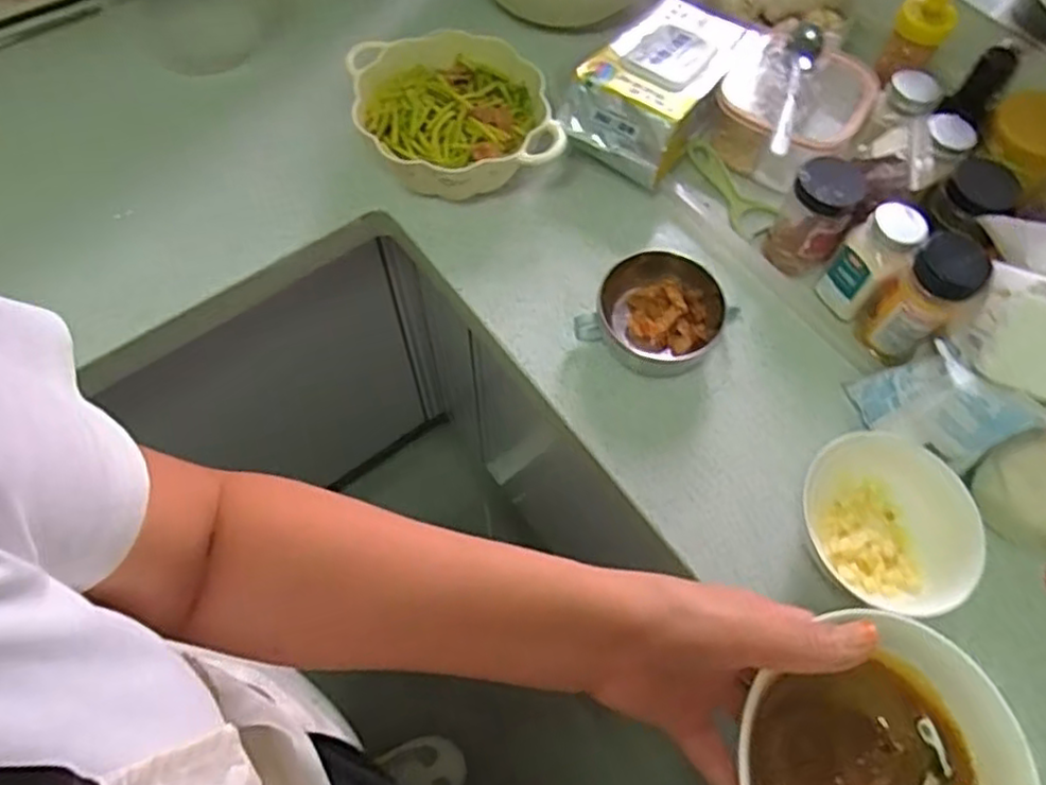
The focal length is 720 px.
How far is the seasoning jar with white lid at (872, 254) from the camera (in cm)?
64.6
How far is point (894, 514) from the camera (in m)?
0.519
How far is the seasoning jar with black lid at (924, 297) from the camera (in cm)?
60.7
